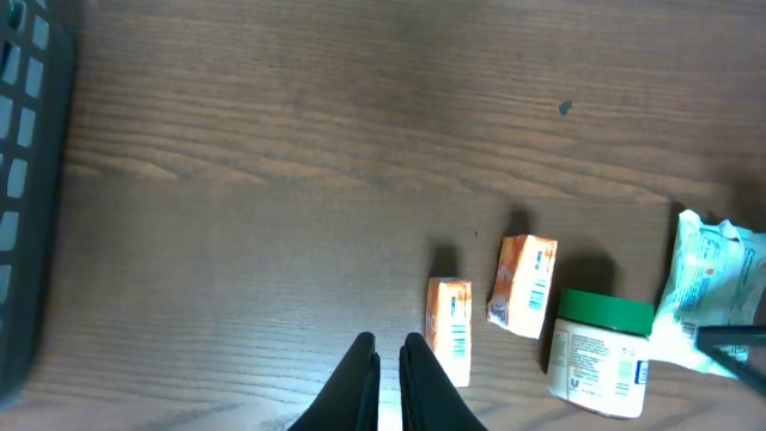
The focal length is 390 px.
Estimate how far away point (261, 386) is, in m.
0.315
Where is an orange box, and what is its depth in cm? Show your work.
Pixel: (517, 304)
Opposite edges: (511, 331), (532, 236)
Size in pixels = sqrt((532 - 511)^2 + (331 - 236)^2) = 97 px
Real size ≈ 7.2 cm
Distance from the camera = focal length * real size / size in pixels = 390 * 7.2 / 97 = 28.9 cm
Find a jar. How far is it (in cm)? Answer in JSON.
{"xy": [600, 347], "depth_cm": 27.8}
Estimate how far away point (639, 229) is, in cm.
35.4
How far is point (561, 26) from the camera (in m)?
0.366
